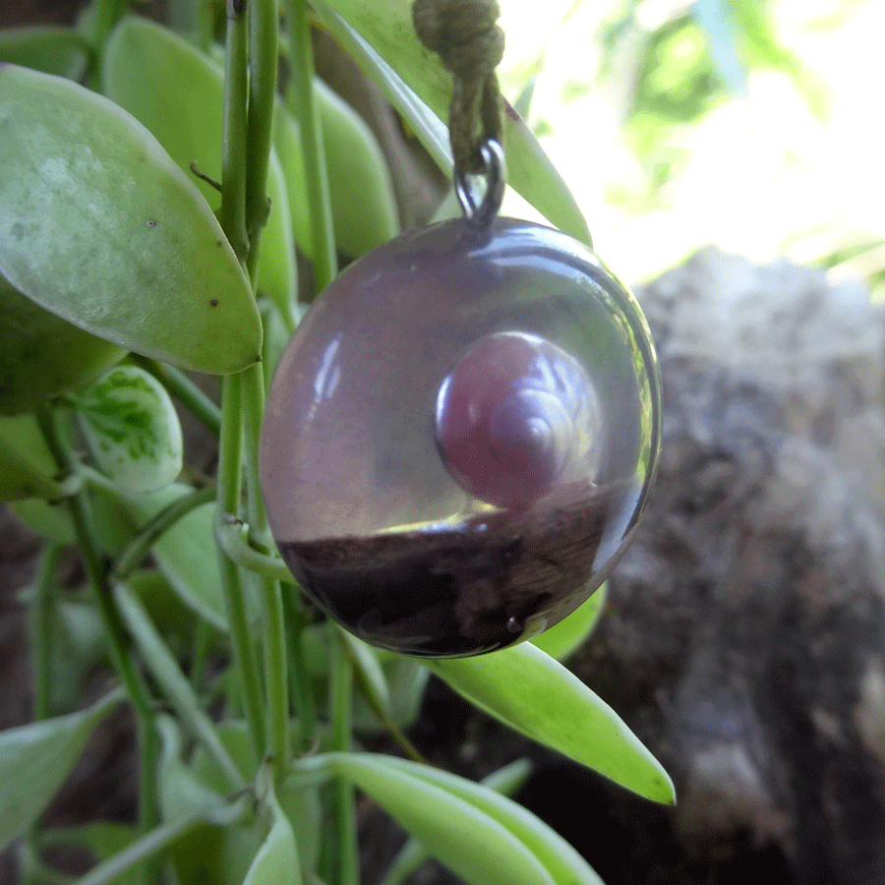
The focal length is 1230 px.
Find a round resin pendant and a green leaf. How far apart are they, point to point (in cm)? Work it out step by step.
Round resin pendant: at (461, 437), depth ≈ 7.5 cm
Green leaf: at (193, 127), depth ≈ 10.4 cm
Difference across the image ≈ 3.5 cm
Depth difference = 10.4 - 7.5 = 2.9 cm
Distance = sqrt(difference across the image^2 + depth difference^2) = sqrt(3.5^2 + 2.9^2) = 4.5 cm
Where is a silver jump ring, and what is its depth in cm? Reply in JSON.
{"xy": [493, 186], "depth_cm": 8.0}
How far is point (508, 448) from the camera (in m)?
0.075
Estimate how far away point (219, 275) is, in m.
0.079
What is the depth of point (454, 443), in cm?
7.5
